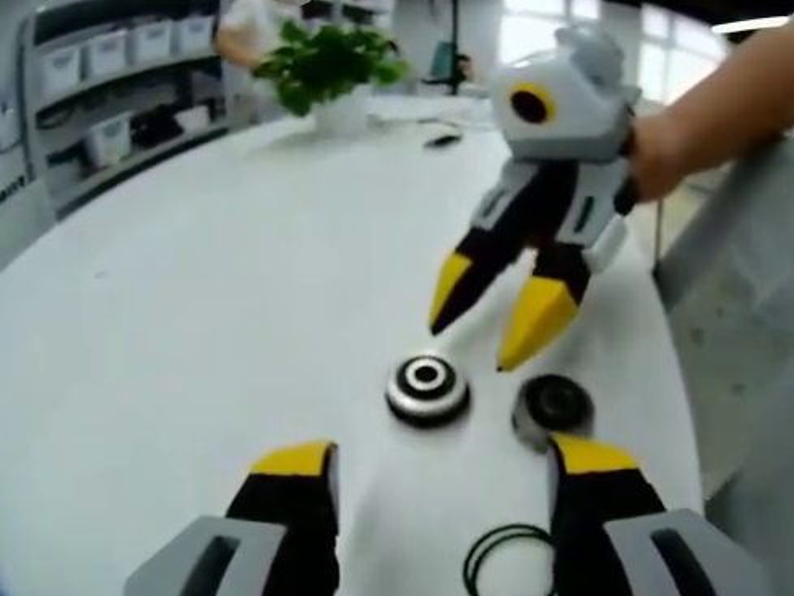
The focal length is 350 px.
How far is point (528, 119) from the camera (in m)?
0.175
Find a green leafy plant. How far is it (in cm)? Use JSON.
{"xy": [319, 67], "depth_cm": 61.4}
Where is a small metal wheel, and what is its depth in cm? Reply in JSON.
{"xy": [426, 392], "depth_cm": 16.2}
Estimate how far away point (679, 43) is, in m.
2.943
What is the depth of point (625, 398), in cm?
17.6
